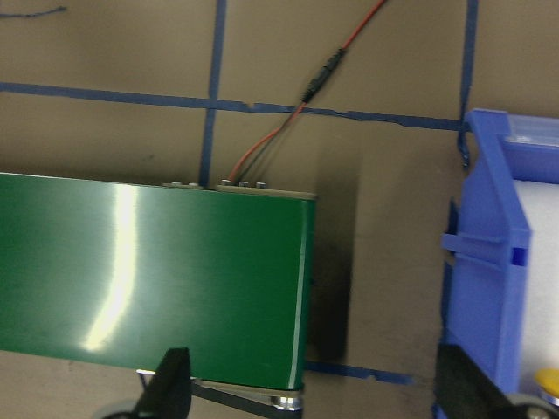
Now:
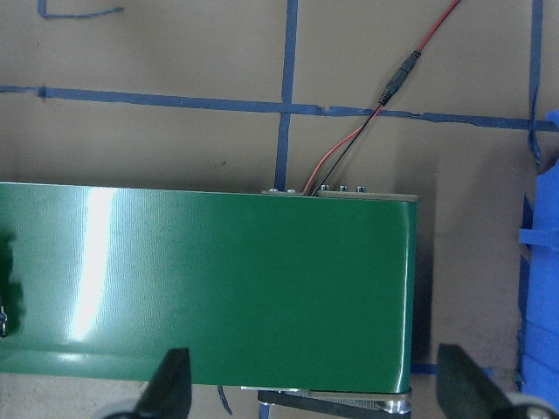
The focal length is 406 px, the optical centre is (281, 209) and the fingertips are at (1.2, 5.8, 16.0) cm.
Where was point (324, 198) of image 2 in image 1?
[222, 193]
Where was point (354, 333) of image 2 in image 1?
[249, 327]
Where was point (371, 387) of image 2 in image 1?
[265, 381]
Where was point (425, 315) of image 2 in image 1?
[342, 316]
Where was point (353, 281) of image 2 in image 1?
[248, 276]
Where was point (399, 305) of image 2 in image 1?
[294, 303]
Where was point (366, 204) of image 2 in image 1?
[262, 200]
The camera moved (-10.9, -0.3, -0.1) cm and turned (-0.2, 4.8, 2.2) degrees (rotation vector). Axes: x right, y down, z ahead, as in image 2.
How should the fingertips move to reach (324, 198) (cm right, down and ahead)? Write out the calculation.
In image 1: (222, 193)
Lens distortion: small
Corrected for the turn = (222, 193) rotated by (0.2, -4.8, -2.2) degrees = (186, 194)
Disparity in x = 186 - 324 = -138 px
Pixels from centre = 186 - 281 = -95 px
Depth = (focal length · move right - pixels from centre · move ahead) / disparity = (406 · (-10.9) - (-95) · (-0.1)) / (-138) = (-4425.4 - 9.5) / (-138) = -4434.9 / (-138) = 32.1 cm
Right of the camera = (x - centre x) · depth / focal length = (324 - 281) · 32.1 / 406 = 3.4 cm
Down from the camera = (y - centre y) · depth / focal length = (198 - 209) · 32.1 / 406 = -0.9 cm
Offset = (right, down, depth) - fingertips = (3.4, -0.9, 32.1) - (1.2, 5.8, 16.0) = (2.2, -6.7, 16.1) cm
Between the fingers? no
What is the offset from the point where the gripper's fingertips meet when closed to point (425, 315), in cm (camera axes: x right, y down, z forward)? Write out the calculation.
In image 1: (342, 316)
Lens distortion: small
Corrected for the turn = (342, 316) rotated by (0.2, -4.8, -2.2) degrees = (312, 312)
Disparity in x = 312 - 425 = -113 px
Pixels from centre = 312 - 281 = 31 px
Depth = (focal length · move right - pixels from centre · move ahead) / disparity = (406 · (-10.9) - 31 · (-0.1)) / (-113) = (-4425.4 - (-3.1)) / (-113) = -4422.3 / (-113) = 39.1 cm
Right of the camera = (x - centre x) · depth / focal length = (425 - 281) · 39.1 / 406 = 13.9 cm
Down from the camera = (y - centre y) · depth / focal length = (315 - 209) · 39.1 / 406 = 10.2 cm
Offset = (right, down, depth) - fingertips = (13.9, 10.2, 39.1) - (1.2, 5.8, 16.0) = (12.7, 4.4, 23.1) cm
Between the fingers? no
